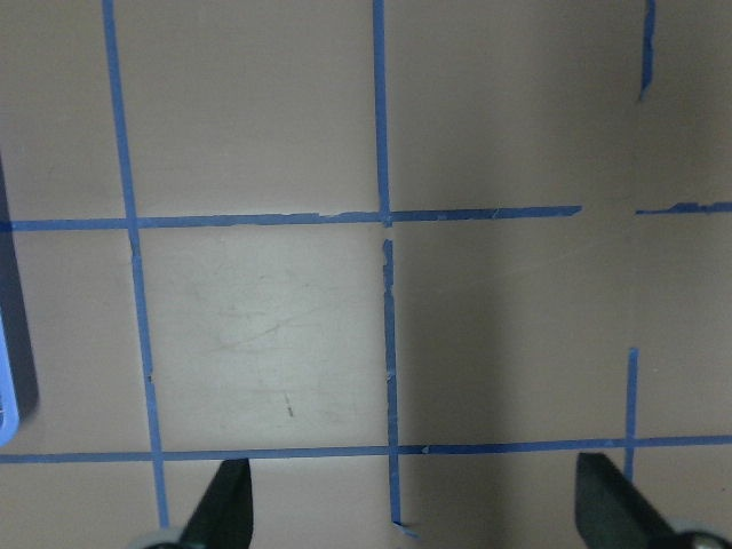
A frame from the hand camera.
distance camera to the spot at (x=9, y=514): 553 mm.
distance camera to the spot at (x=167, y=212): 501 mm.
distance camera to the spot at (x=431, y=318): 518 mm.
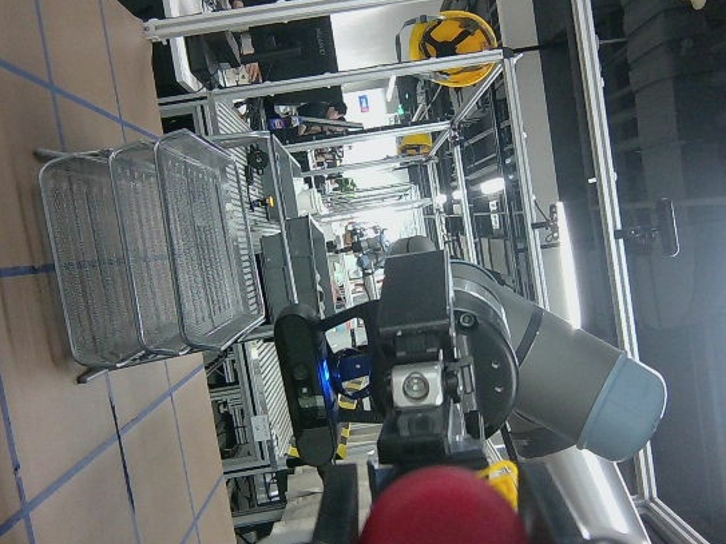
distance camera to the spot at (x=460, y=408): 229 mm.
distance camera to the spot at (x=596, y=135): 1273 mm.
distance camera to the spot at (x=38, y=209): 754 mm.
